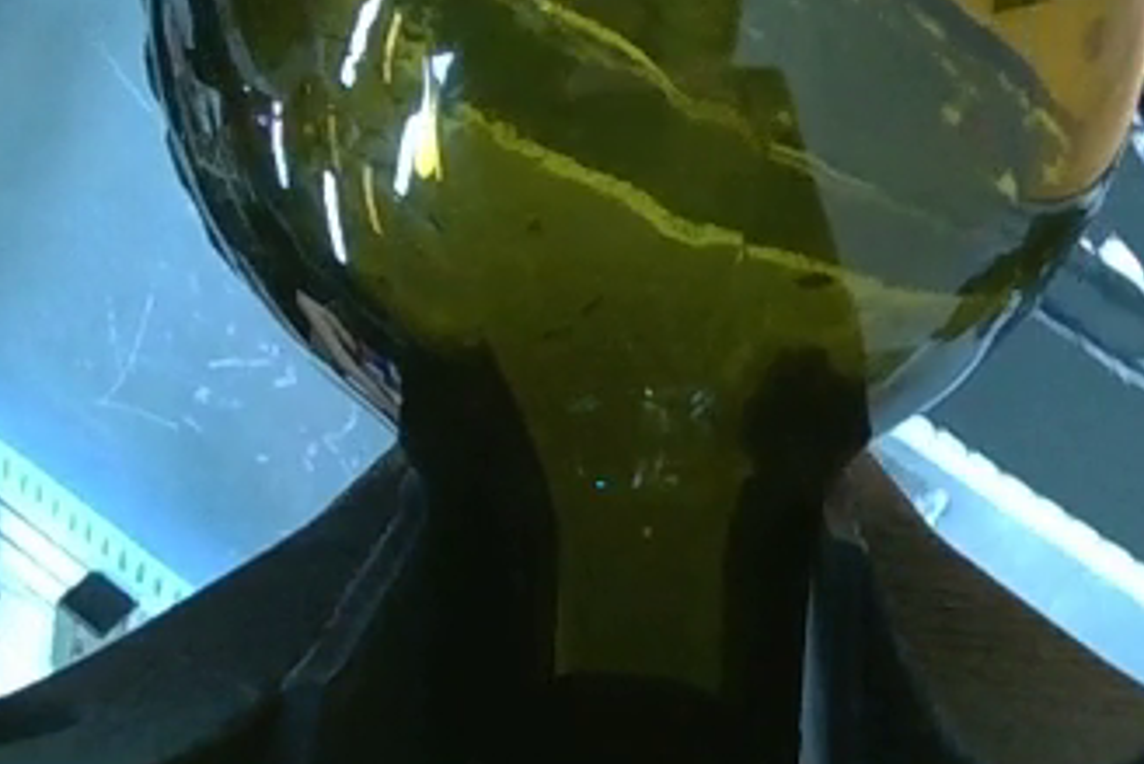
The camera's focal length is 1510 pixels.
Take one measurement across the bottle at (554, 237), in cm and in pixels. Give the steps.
True size ≈ 6.2 cm
Opposite edges: (212, 225), (1062, 255)
Size in pixels = √((1062 - 212)² + (255 - 225)²) = 851 px
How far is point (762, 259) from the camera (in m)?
0.099
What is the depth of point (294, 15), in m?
0.099
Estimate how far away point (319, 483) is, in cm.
59.6
